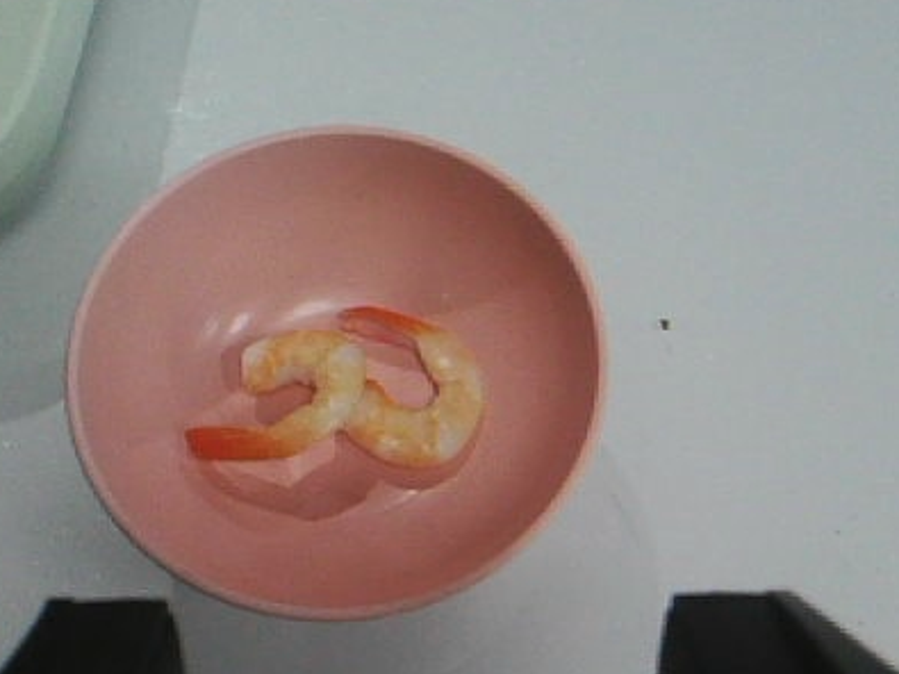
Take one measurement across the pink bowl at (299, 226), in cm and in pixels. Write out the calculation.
Physical size ≈ 13.2 cm
Opposite edges: (69, 373), (601, 373)
Size in the image = 601 - 69 = 532 px
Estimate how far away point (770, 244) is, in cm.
36.1
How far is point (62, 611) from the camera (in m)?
0.11
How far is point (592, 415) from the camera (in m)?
0.27
